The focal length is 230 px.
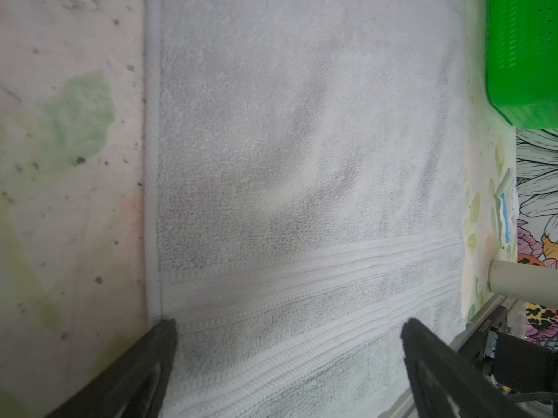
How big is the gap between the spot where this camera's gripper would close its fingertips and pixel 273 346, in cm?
4.4

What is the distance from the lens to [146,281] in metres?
0.098

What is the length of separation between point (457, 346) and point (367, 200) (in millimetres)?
254

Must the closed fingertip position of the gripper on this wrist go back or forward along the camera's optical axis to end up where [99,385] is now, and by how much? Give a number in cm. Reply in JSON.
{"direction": "back", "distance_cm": 2.8}

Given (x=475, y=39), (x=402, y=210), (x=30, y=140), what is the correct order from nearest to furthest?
(x=30, y=140)
(x=402, y=210)
(x=475, y=39)

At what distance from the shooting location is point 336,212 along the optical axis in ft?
0.509

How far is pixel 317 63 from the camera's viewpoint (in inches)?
5.58

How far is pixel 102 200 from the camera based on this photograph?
89mm

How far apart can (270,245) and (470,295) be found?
1.082 feet

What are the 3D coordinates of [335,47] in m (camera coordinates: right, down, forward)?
(0.038, -0.100, 0.150)

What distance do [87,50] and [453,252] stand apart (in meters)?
0.343

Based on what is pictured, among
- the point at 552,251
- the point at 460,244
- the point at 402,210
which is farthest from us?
the point at 552,251

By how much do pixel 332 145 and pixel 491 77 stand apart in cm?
34.9

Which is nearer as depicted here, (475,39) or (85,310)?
(85,310)

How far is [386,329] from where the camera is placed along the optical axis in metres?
0.194

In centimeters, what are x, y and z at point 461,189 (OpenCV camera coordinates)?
(22.6, -2.3, 28.0)

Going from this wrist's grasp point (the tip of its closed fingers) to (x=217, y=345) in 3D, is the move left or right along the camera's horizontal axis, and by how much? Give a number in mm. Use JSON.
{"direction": "left", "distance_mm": 32}

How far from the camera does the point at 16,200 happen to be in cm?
7.7

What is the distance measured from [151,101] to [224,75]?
3.5 cm

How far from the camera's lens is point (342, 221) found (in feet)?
0.521

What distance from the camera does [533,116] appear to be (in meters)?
0.345

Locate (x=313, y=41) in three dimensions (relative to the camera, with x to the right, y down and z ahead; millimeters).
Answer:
(21, -96, 139)

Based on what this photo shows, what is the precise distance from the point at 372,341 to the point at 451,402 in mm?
118

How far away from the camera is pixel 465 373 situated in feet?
0.213

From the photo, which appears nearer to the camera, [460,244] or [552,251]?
[460,244]

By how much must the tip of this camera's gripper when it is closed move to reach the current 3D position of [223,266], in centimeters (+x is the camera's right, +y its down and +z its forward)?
(-3.0, -2.2, 1.9)

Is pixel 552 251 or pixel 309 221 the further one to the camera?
pixel 552 251
